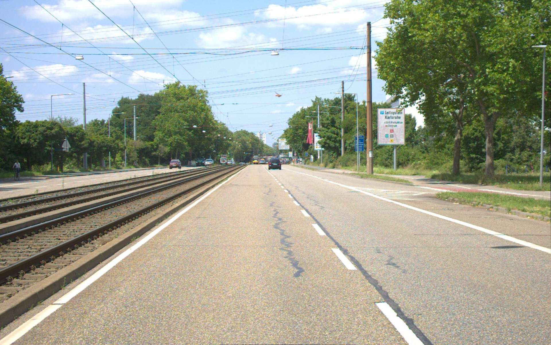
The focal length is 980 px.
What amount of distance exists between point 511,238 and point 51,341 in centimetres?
1263

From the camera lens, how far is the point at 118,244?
17.5 m

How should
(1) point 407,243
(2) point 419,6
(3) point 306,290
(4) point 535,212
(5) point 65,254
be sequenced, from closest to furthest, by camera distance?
(3) point 306,290
(5) point 65,254
(1) point 407,243
(4) point 535,212
(2) point 419,6

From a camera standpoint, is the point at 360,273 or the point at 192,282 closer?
the point at 192,282

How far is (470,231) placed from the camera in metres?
20.5

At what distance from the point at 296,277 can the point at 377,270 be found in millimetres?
1472

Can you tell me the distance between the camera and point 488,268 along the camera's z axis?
1379 cm

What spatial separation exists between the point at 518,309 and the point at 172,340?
3815mm

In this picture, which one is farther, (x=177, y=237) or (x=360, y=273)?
(x=177, y=237)

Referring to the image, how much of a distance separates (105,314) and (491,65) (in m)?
41.8

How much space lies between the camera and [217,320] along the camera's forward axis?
9.25 m

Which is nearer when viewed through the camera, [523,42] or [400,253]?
[400,253]

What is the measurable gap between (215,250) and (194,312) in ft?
20.5

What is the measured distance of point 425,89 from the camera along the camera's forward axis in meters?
61.8

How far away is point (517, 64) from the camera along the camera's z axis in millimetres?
48552

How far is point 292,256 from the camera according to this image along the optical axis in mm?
15177

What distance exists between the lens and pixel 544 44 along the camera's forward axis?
48.6 m

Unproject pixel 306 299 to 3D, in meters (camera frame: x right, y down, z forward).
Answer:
(0.36, 1.40, 10.63)

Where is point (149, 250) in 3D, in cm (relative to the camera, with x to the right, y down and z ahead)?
(-197, 129, 1565)

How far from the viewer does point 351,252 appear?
15985 mm

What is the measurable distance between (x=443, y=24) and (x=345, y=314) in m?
40.1

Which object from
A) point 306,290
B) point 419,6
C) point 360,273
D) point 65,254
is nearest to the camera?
point 306,290

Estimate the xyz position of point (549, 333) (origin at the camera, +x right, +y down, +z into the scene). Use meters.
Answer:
(2.42, 1.43, 8.64)
